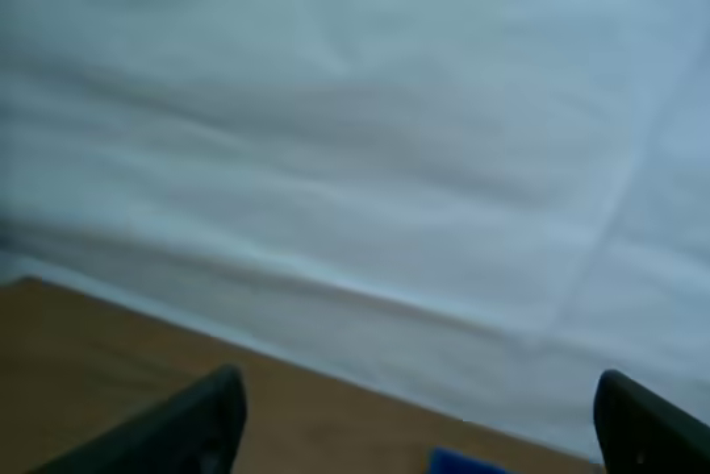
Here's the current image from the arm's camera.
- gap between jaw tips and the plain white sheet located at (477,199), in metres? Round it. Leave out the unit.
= 0.43
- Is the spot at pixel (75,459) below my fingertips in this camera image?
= yes
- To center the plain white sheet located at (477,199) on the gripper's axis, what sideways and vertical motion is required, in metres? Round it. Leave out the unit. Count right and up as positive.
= 0.05, -0.11
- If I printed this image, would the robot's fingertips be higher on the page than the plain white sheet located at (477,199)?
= no
